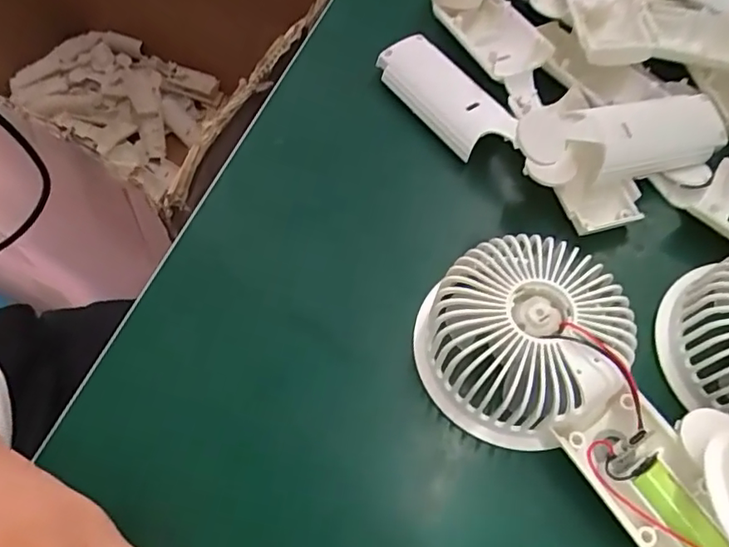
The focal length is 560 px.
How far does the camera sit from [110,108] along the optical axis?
3.097ft

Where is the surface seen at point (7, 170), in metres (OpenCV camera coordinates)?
(-0.330, -0.096, 0.522)

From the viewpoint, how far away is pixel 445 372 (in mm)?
232

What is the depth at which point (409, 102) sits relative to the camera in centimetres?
32.0

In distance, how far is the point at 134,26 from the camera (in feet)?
2.925

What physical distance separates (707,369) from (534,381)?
7.7cm

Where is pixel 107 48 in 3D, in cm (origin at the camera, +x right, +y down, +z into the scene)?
(-42.8, -37.4, 94.0)

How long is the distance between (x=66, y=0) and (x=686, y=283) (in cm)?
97.8

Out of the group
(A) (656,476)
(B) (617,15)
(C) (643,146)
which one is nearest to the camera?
(A) (656,476)

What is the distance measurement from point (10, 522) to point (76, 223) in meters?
0.423

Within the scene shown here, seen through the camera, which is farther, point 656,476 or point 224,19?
point 224,19

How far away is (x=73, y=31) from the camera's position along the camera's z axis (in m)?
0.929

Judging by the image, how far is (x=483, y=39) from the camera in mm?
344

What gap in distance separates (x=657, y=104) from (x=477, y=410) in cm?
18.7

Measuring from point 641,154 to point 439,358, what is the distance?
0.495ft

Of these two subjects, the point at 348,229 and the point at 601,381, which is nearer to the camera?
the point at 601,381

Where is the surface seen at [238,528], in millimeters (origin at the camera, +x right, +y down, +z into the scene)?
(-65, 131, 290)

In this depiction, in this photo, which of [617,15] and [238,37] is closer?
[617,15]

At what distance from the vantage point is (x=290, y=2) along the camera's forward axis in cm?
64.8

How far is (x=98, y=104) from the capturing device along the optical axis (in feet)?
3.115

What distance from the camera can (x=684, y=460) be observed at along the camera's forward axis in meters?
0.213

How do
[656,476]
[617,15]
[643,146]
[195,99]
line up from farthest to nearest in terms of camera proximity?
[195,99], [617,15], [643,146], [656,476]

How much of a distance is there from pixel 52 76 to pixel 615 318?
103.5 cm
